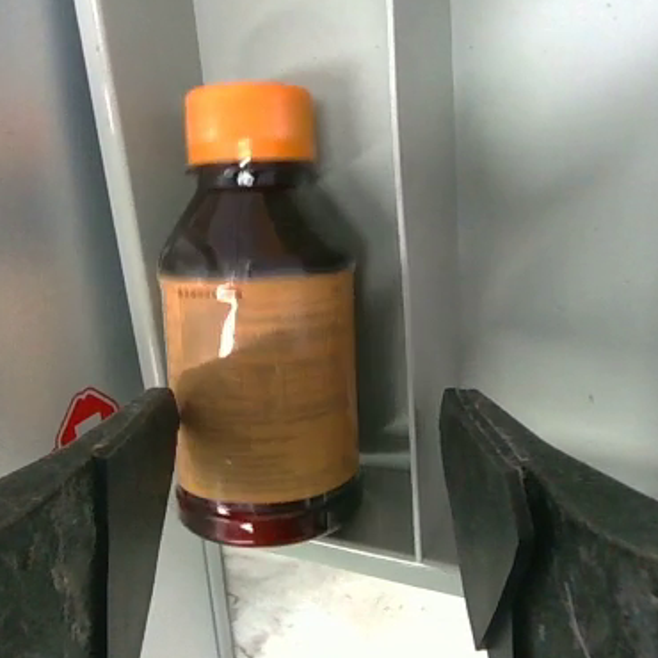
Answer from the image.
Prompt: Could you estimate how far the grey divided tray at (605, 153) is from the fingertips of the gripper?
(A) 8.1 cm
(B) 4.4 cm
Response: A

